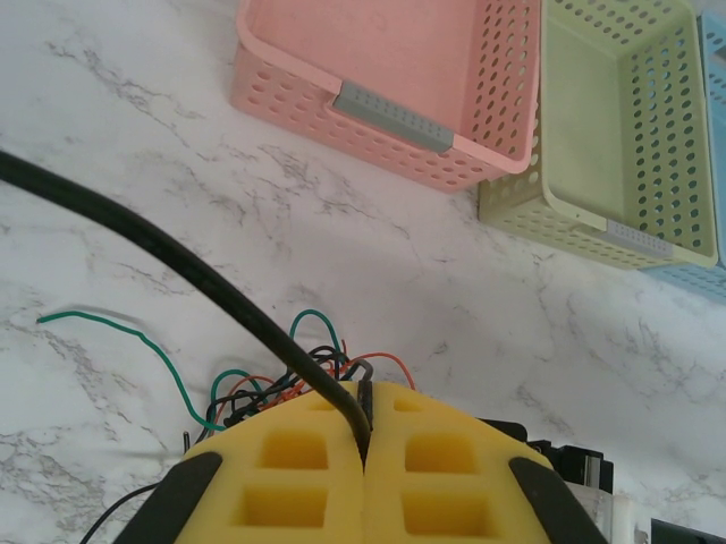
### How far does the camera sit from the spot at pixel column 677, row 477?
42.7 cm

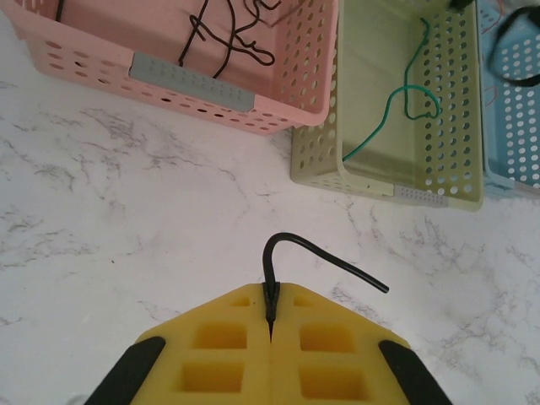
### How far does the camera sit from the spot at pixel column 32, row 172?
22.7 cm

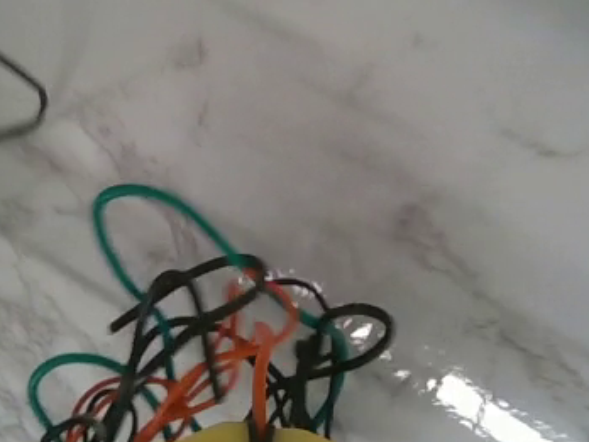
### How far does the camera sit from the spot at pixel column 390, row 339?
19.9 cm

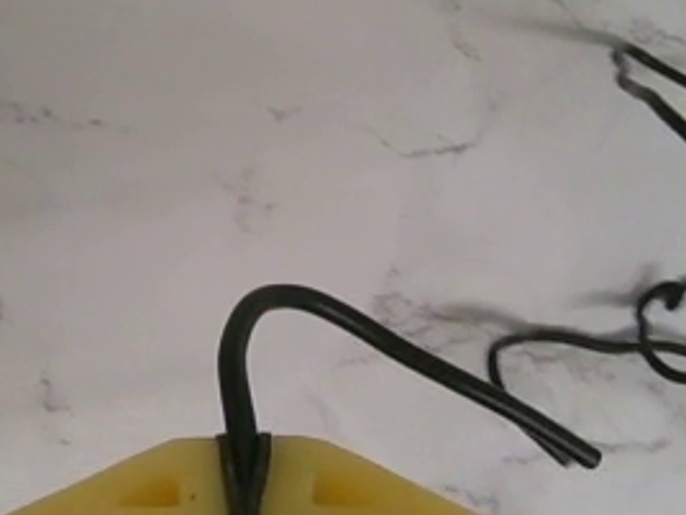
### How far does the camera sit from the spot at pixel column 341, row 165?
20.8 cm

